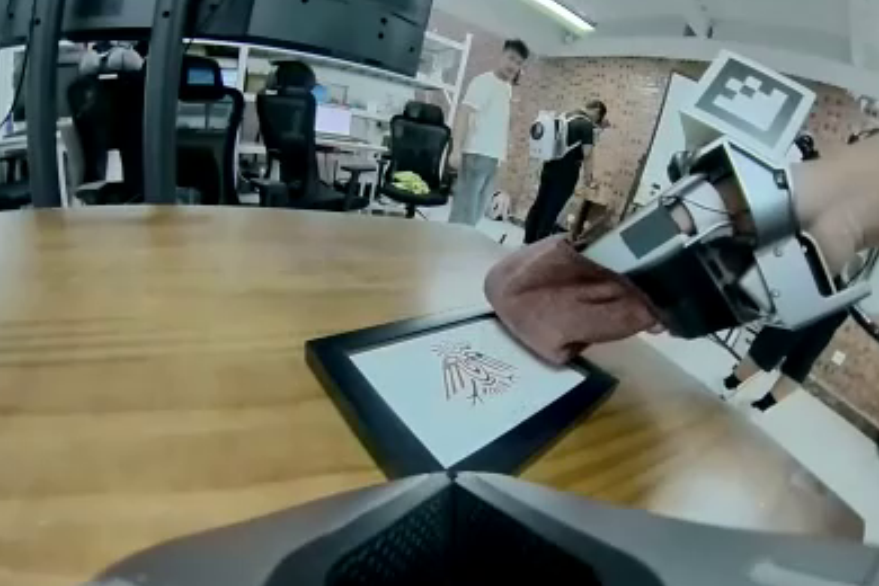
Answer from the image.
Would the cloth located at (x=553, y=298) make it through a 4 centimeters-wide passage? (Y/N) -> N
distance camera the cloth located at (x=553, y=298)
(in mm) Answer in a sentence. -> The camera is separated from the cloth located at (x=553, y=298) by 200 millimeters.
